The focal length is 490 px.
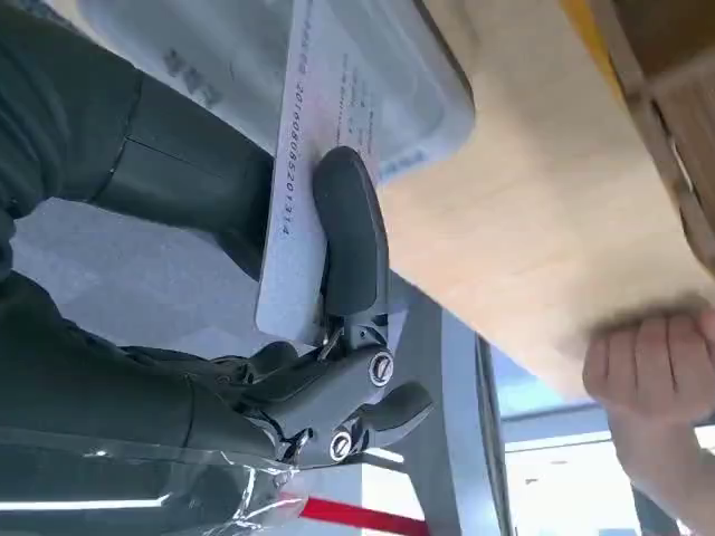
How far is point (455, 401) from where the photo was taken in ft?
4.104

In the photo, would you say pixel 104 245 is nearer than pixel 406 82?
No

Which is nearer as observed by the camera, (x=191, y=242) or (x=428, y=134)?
(x=428, y=134)

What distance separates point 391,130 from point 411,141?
0.035ft

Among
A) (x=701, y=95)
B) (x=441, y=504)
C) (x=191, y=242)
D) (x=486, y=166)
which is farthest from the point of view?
(x=191, y=242)

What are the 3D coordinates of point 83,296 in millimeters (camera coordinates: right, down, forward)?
(-1130, 118, 1958)

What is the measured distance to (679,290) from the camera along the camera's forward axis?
327mm

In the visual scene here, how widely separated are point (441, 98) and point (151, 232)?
5.333 feet

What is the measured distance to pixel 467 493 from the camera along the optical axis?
1.127 meters

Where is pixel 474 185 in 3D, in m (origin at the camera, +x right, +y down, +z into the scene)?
(0.058, -0.041, 0.242)

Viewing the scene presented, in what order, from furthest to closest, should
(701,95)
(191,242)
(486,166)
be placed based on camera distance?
1. (191,242)
2. (486,166)
3. (701,95)

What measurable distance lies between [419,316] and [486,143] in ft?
3.852

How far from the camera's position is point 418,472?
1.167 meters

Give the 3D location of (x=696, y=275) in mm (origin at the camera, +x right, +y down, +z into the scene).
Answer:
(218, 5, 312)

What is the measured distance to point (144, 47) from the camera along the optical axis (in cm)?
15.6

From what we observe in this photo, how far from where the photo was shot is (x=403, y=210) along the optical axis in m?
0.260

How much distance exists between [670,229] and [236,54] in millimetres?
249

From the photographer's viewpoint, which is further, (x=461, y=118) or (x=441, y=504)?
(x=441, y=504)

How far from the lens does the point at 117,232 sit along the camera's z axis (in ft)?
5.307

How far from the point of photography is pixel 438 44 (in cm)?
15.9

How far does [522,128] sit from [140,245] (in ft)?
5.535

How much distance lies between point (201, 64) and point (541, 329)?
0.321 m

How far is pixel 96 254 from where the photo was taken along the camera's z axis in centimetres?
171.4
